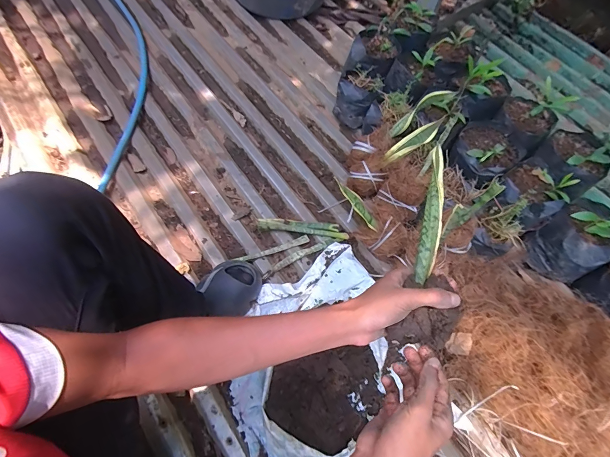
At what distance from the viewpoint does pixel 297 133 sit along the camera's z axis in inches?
38.02

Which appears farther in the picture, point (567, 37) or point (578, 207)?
point (567, 37)

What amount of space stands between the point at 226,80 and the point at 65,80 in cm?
47.2

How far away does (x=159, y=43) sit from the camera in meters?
1.113

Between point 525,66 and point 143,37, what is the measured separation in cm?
134.9

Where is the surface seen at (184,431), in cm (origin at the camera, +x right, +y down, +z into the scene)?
(-22.6, 38.2, 61.3)

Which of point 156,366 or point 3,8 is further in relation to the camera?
point 3,8

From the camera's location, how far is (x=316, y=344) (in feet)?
1.225

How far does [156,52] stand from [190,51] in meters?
0.105

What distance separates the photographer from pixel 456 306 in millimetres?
356

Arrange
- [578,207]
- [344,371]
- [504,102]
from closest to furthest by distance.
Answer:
[344,371], [578,207], [504,102]

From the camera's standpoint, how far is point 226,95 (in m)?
1.016

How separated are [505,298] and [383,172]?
395 millimetres

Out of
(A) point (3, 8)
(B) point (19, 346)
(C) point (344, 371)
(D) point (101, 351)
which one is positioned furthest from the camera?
(A) point (3, 8)

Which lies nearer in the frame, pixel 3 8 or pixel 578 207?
pixel 578 207

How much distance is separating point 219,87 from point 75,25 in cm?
53.6

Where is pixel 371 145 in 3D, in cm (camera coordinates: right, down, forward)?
(17.6, -21.8, 85.9)

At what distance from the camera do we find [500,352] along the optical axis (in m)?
0.642

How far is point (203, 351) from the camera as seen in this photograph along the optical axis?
35.2cm

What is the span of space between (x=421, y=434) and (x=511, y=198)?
64.0cm

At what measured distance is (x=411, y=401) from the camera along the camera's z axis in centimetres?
32.4

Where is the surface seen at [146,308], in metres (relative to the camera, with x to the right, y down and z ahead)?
(-0.196, 0.099, 0.404)

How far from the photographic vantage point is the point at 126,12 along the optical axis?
3.847 feet
